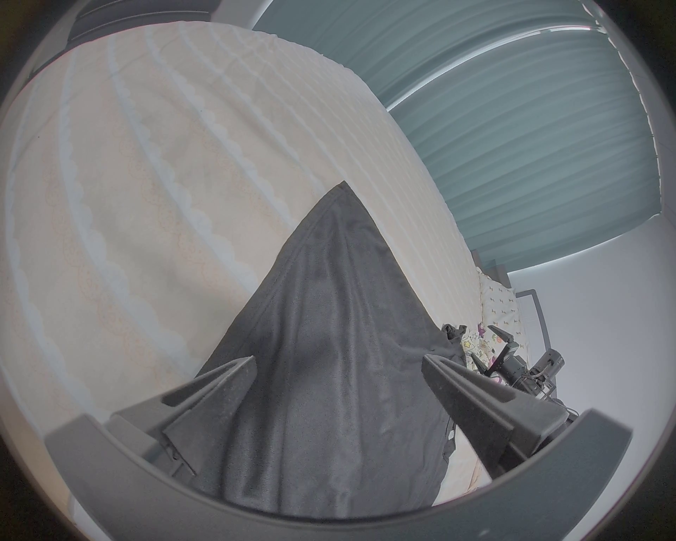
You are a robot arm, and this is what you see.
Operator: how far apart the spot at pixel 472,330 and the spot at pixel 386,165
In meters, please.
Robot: 0.686 m
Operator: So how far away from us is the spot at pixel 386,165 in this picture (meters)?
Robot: 0.438 m
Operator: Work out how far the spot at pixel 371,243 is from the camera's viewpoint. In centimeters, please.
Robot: 25.6 cm
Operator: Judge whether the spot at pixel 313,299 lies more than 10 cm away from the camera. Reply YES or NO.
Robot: YES
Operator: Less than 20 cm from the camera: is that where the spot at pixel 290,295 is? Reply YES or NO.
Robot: YES
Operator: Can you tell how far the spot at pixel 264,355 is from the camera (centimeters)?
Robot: 12.8 cm
